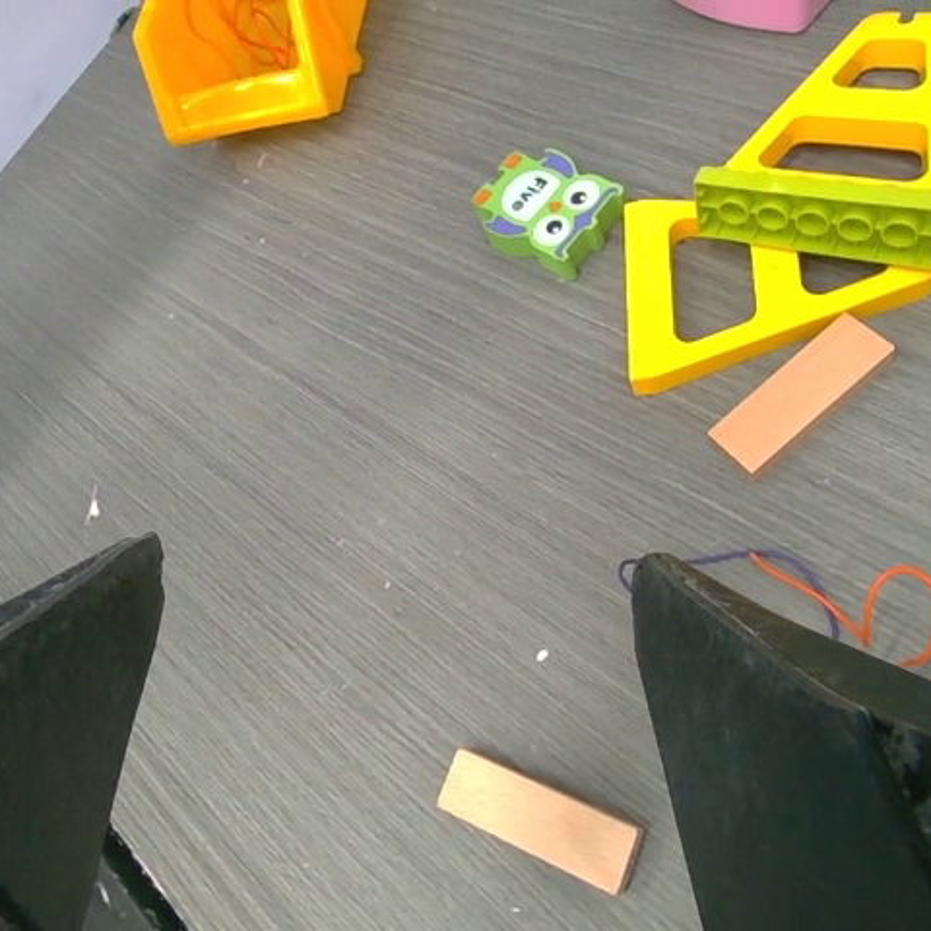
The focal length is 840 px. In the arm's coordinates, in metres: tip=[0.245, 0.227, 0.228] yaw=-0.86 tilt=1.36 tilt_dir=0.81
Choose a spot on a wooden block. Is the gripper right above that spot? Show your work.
Wooden block: at (584, 842)
Spot straight below the gripper: (619, 736)
Offset right in the image ≈ -0.014 m
Offset up in the image ≈ -0.038 m
Image right, in the arm's axes = (cos(yaw), sin(yaw)) = (cos(-0.86), sin(-0.86)) = (0.652, -0.758)
Image up, in the arm's axes = (-sin(yaw), cos(yaw)) = (0.758, 0.652)
Move = offset right × image right + offset up × image up = -0.014 × (0.652, -0.758) + (-0.038) × (0.758, 0.652) = (-0.038, -0.014) m
Goal = tip + move = (0.245, 0.227) + (-0.038, -0.014) = (0.207, 0.213) m
Distance to move = √((-0.038)² + (-0.014)²) = 0.040 m
Lined up (within 0.02 m)? 0.040 ≥ 0.02, so no
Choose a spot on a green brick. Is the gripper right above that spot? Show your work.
Green brick: at (836, 218)
Spot straight below the gripper: (619, 736)
Offset right in the image ≈ 0.114 m
Offset up in the image ≈ 0.186 m
Image right, in the arm's axes = (cos(yaw), sin(yaw)) = (cos(-0.86), sin(-0.86)) = (0.652, -0.758)
Image up, in the arm's axes = (-sin(yaw), cos(yaw)) = (0.758, 0.652)
Move = offset right × image right + offset up × image up = 0.114 × (0.652, -0.758) + 0.186 × (0.758, 0.652) = (0.215, 0.035) m
Goal = tip + move = (0.245, 0.227) + (0.215, 0.035) = (0.460, 0.262) m
Distance to move = √(0.215² + 0.035²) = 0.218 m
Lined up (within 0.02 m)? 0.218 ≥ 0.02, so no
